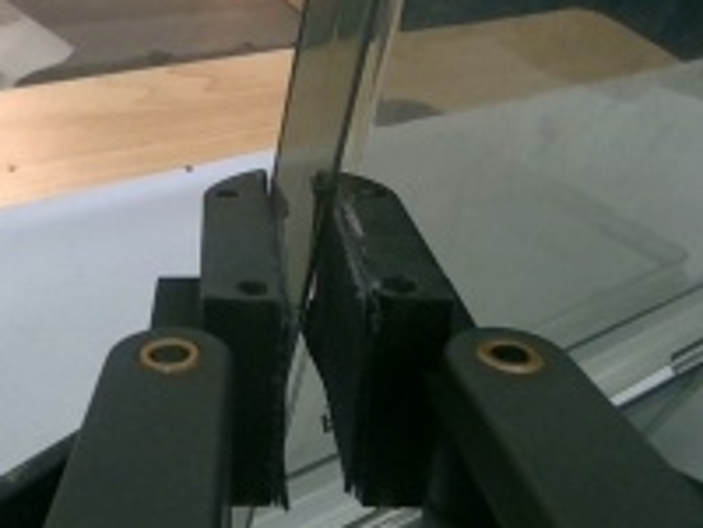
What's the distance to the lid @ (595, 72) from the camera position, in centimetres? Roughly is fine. 17 cm, roughly.
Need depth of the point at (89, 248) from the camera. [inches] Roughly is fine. Depth: 10 in.
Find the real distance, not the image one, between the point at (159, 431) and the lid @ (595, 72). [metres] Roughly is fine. Best guess: 0.14 m.
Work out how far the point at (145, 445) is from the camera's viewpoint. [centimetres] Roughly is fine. Maybe 6 cm.
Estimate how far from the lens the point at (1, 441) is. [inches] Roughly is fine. Roughly 8 in from the viewpoint.
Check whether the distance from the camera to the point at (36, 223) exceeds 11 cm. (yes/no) Yes.
